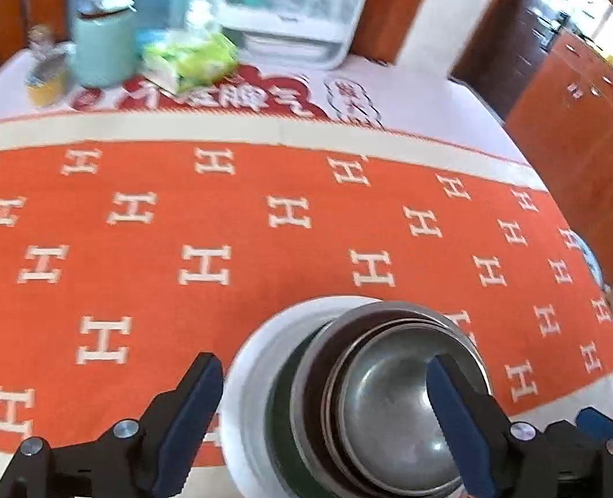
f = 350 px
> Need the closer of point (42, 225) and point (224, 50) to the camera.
Of point (42, 225) and point (224, 50), the shallower in depth is point (42, 225).
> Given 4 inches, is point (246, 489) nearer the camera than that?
No
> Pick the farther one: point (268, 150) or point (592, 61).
When point (268, 150) and point (592, 61) are compared by camera distance, the farther is point (592, 61).
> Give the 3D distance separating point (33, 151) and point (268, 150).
Going straight from point (33, 151) to point (268, 150) covers 13 inches.
